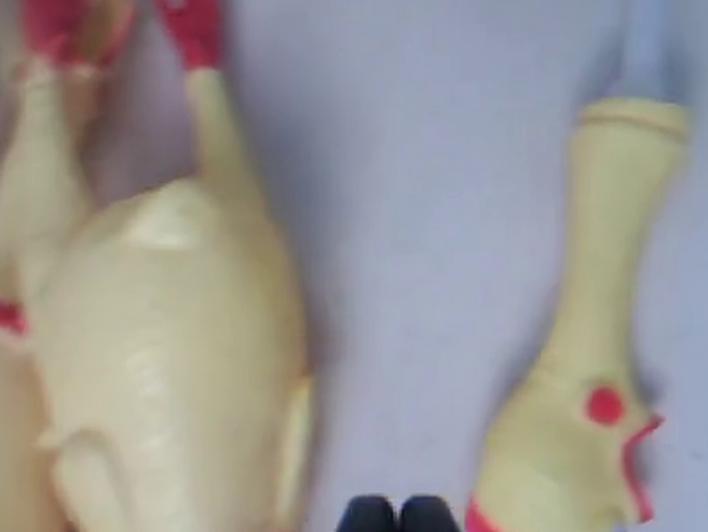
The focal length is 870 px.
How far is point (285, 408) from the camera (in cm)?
27.9
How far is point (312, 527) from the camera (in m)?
0.314
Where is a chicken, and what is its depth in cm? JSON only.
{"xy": [162, 294], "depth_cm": 25.1}
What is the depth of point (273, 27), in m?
0.351
